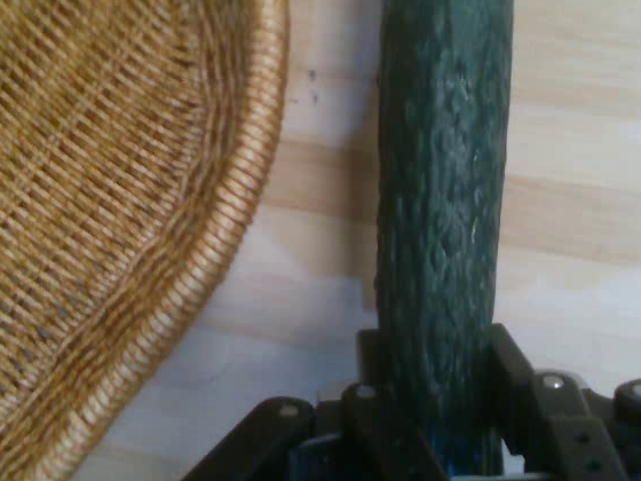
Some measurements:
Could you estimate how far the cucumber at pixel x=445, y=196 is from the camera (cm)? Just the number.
15.9

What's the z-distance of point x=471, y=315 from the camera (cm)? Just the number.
16.3

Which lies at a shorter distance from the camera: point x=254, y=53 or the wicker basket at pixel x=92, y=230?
point x=254, y=53

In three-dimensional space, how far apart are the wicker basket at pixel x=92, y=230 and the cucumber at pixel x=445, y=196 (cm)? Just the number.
14.3

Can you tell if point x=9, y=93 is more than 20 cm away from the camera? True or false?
true

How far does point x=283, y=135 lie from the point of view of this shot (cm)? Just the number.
24.4

